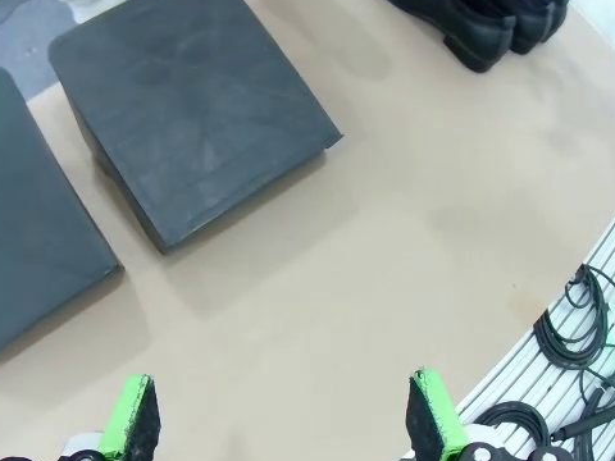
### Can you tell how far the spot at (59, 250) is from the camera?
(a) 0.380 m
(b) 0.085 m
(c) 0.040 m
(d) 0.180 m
(a) 0.380 m

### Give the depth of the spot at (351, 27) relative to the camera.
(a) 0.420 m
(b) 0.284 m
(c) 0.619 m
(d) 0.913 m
(c) 0.619 m

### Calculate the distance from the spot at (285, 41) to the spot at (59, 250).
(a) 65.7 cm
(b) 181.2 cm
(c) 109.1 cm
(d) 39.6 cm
(d) 39.6 cm

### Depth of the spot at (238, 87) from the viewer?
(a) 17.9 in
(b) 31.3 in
(a) 17.9 in

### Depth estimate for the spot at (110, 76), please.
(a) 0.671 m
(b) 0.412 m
(b) 0.412 m

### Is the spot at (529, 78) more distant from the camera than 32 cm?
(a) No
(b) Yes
(b) Yes

